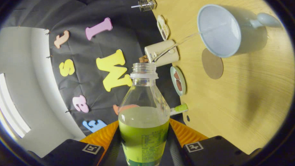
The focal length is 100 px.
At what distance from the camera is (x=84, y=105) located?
1.00 m

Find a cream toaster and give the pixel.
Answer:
(162, 52)

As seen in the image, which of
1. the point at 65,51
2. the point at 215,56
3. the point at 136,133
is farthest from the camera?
the point at 65,51

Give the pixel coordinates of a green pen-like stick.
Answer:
(178, 109)

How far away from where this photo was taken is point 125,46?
2.670 feet

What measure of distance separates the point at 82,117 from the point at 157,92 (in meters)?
1.39

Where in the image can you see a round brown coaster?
(212,64)

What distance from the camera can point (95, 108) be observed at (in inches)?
39.68

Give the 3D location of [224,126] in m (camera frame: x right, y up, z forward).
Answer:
(0.264, -0.175, 0.249)

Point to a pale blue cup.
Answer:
[220, 35]

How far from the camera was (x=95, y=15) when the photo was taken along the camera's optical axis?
711mm

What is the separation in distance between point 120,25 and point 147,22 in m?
0.24

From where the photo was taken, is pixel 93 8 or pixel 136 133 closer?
pixel 136 133

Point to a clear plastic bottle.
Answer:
(144, 110)

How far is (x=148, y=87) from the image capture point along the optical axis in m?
0.11

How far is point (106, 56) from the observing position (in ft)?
2.78

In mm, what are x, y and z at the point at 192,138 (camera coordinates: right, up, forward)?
(45, -65, 82)

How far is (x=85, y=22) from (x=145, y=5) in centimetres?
69.3

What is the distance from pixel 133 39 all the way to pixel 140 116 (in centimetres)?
83.7

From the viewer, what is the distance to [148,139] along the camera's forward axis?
0.10m

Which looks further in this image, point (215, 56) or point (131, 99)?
point (215, 56)

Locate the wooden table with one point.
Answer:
(244, 100)

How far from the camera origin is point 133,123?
9.6 cm
